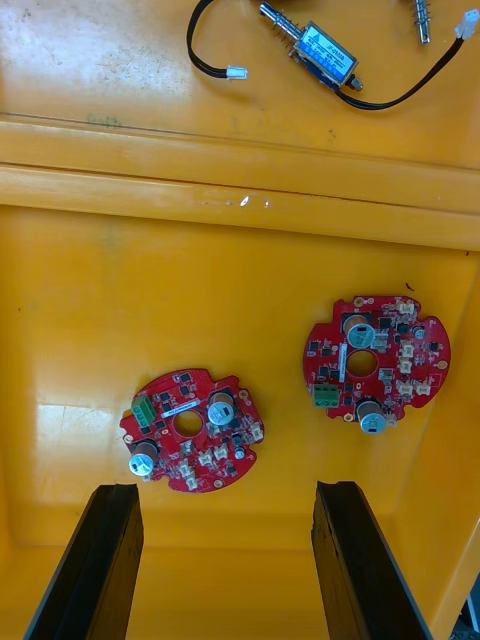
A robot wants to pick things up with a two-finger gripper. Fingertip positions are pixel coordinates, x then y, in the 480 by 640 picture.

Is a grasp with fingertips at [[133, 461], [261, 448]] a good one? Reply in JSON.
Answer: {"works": true}

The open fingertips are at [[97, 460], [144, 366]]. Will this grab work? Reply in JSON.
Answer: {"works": false, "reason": "slips"}

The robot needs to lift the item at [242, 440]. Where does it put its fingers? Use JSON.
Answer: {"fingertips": [[124, 392], [166, 490]]}

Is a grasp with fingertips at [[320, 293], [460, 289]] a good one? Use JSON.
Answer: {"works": false, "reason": "slips"}

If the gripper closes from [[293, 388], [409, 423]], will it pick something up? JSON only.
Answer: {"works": true}

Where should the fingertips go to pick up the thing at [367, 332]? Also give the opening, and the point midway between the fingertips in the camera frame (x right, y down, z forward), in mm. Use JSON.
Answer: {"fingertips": [[318, 330], [455, 321]], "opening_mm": 87, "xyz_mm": [98, 10, 244]}

